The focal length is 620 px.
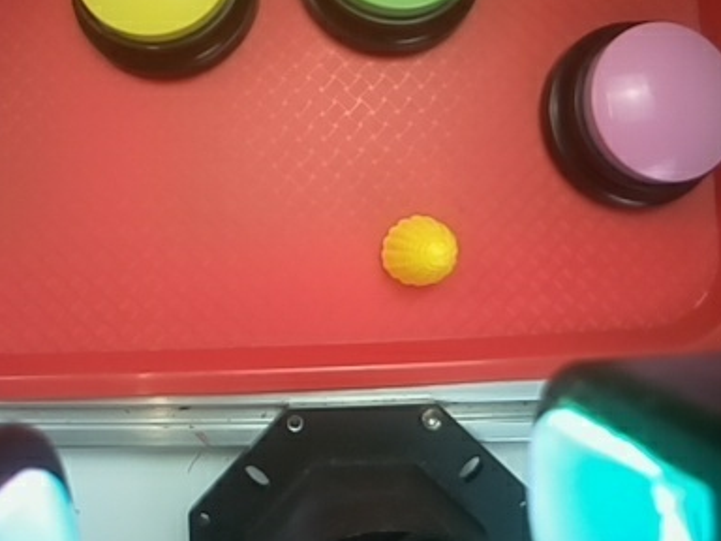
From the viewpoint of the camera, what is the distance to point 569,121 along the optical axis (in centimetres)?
28.7

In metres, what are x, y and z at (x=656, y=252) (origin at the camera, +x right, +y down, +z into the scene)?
(0.144, -0.008, 0.309)

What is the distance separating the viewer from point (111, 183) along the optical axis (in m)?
0.283

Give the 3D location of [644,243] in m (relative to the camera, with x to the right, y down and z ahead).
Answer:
(0.139, -0.013, 0.308)

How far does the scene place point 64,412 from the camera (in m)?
0.284

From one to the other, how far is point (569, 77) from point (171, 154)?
18.9 cm

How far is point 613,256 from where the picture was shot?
1.005 ft

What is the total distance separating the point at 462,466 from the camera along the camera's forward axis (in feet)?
0.897

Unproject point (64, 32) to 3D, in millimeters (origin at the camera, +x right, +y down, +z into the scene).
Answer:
(-142, -114, 281)

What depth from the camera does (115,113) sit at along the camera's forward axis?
28.3cm

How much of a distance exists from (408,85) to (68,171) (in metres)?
0.168

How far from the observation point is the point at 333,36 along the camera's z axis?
291 mm

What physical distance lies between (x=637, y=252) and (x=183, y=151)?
0.225m

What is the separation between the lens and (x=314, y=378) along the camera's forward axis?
0.278 meters

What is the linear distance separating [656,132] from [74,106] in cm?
26.8

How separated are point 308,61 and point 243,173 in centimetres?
6.3

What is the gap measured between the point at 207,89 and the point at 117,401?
15.4cm

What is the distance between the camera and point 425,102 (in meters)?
0.298
